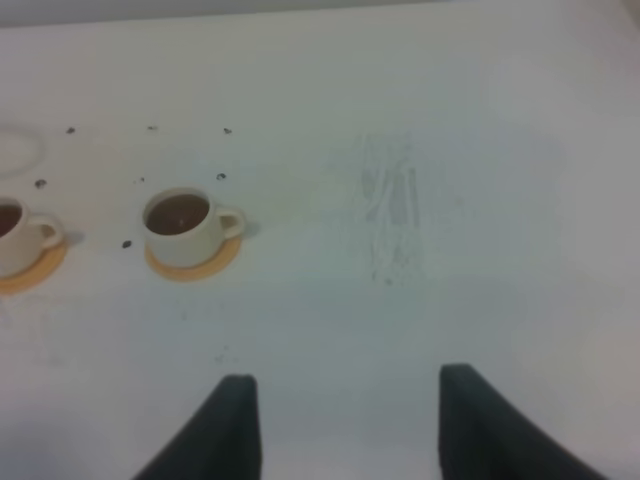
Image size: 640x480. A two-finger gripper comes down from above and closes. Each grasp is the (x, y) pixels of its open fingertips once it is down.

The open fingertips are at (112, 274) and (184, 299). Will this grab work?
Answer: No

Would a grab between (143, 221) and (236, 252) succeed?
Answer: Yes

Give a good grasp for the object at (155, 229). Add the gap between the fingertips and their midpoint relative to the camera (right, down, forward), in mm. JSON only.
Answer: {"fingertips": [[141, 236], [255, 241]], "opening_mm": 89, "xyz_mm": [-90, -4, 452]}

